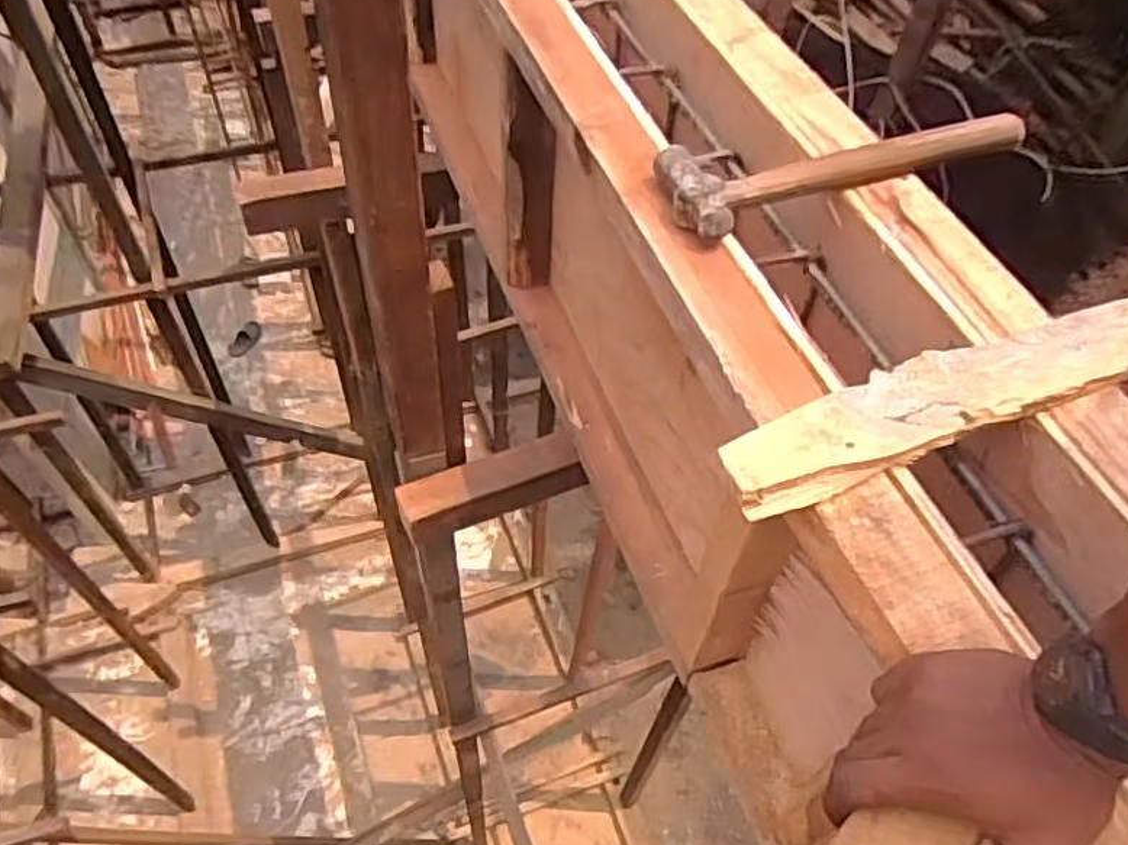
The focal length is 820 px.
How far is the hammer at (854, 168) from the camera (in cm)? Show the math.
Edges: (656, 182), (1023, 145)
Physical size parallel to the image plane ≈ 30.3 cm
Size in the image = √((1023 − 656)² + (182 − 145)²) = 369 px
Depth = focal length × physical size / size in the image = 820 × 30.3 / 369 = 67.3 cm
